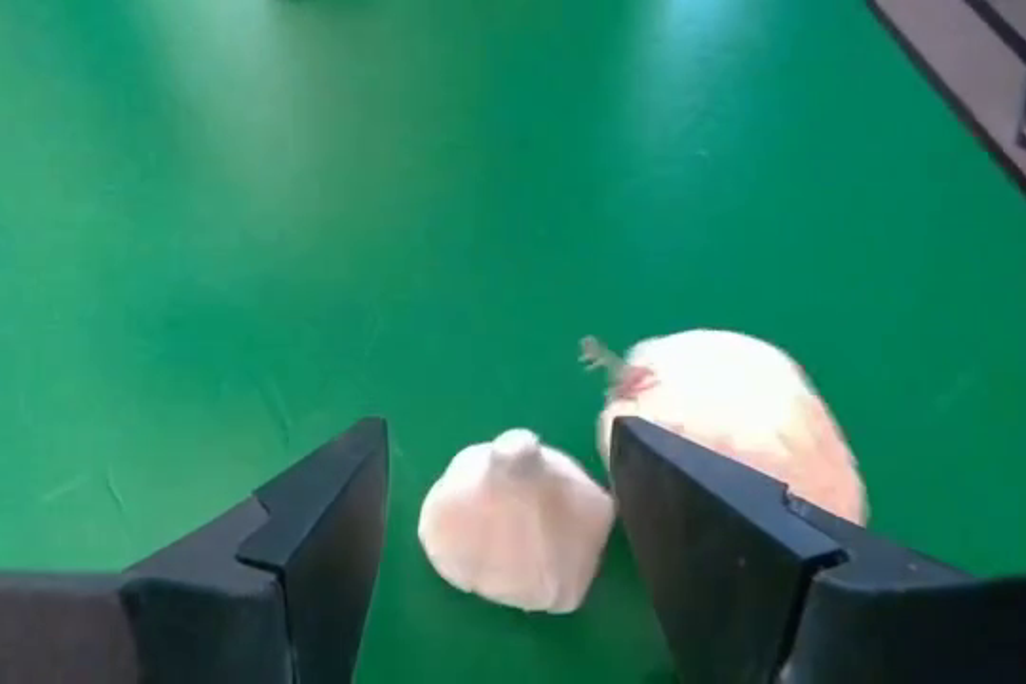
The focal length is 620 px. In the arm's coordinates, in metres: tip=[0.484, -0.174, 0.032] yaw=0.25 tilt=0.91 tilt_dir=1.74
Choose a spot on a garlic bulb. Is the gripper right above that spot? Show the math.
Garlic bulb: at (512, 542)
Spot straight below the gripper: (502, 457)
Gap right in the image ≈ 0.002 m
Gap up in the image ≈ -0.012 m
Image right, in the arm's axes = (cos(yaw), sin(yaw)) = (cos(0.25), sin(0.25)) = (0.969, 0.247)
Image up, in the arm's axes = (-sin(yaw), cos(yaw)) = (-0.247, 0.969)
Move = gap right × image right + gap up × image up = 0.002 × (0.969, 0.247) + (-0.012) × (-0.247, 0.969) = (0.005, -0.011) m
Goal = tip + move = (0.484, -0.174) + (0.005, -0.011) = (0.489, -0.185) m
Length of the move = √(0.005² + (-0.011)²) = 0.012 m
Lined up (within 0.02 m)? 0.012 < 0.02, so yes
